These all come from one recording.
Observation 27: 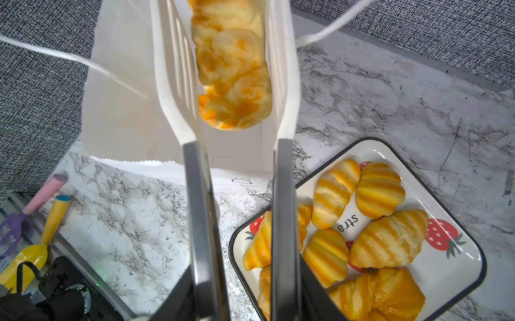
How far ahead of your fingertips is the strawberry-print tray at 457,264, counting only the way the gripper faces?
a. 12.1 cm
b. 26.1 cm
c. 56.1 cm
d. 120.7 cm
a
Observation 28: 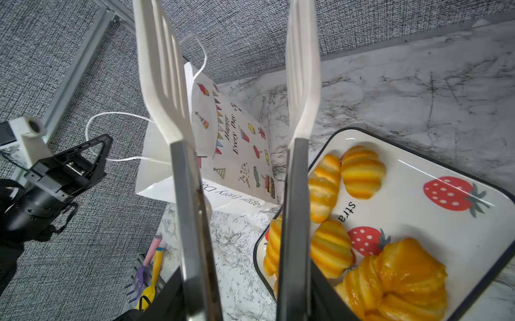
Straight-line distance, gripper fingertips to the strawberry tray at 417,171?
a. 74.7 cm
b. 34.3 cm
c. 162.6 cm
b
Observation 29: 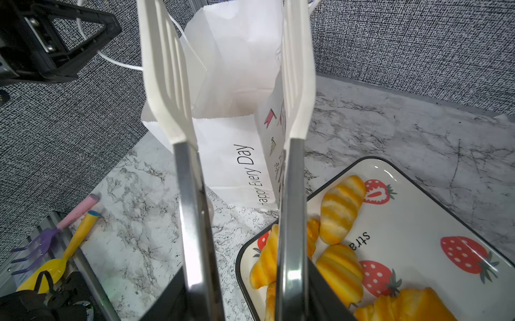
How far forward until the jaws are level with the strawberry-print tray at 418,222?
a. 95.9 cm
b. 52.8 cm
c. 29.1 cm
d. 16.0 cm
d
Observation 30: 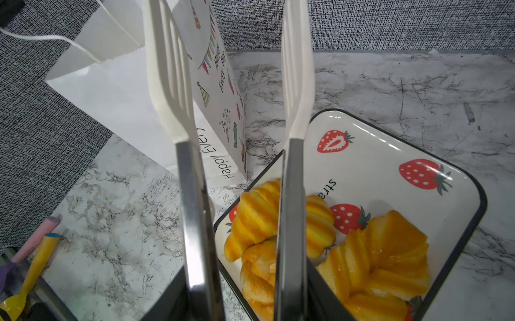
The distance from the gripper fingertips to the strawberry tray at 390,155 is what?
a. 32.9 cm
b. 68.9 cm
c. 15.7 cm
a
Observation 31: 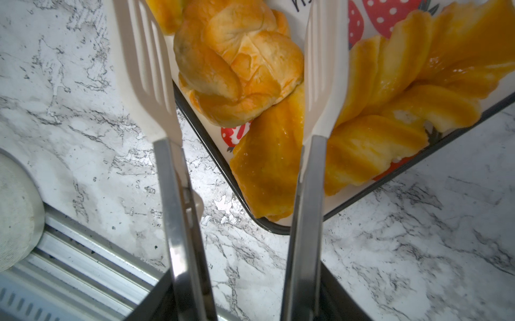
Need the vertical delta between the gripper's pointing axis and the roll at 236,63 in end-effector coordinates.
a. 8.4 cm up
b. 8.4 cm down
a
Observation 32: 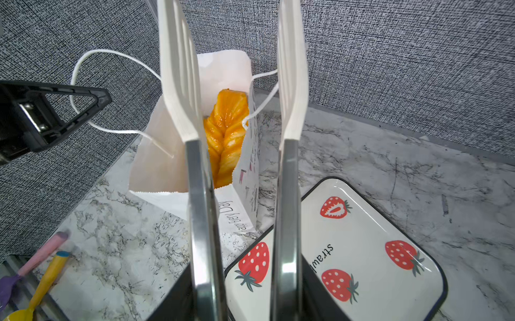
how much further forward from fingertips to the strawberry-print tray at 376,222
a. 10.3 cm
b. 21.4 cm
b
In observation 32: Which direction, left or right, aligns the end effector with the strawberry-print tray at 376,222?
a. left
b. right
b
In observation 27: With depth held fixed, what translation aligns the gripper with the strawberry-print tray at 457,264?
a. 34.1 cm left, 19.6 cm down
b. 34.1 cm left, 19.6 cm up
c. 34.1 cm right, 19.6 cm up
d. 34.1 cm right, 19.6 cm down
d
